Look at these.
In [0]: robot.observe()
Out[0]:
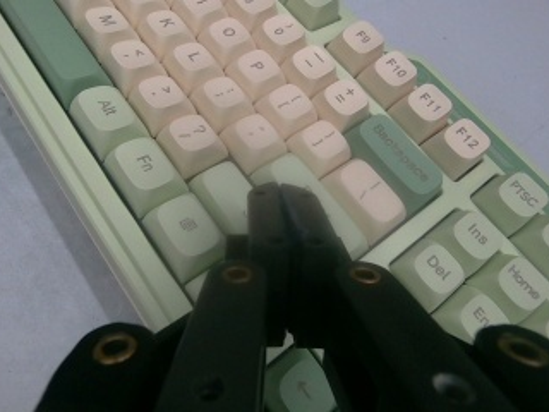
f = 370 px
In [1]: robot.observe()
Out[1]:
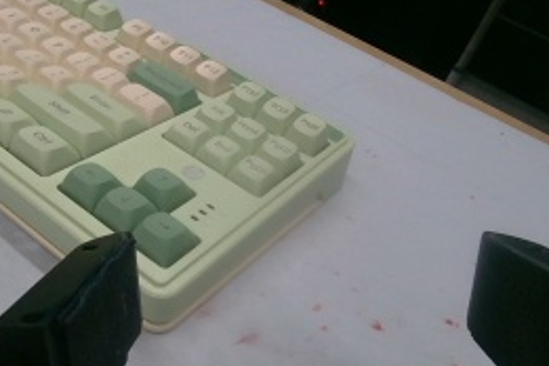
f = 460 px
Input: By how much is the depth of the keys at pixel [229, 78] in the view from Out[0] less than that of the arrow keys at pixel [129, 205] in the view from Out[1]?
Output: 0.04 m
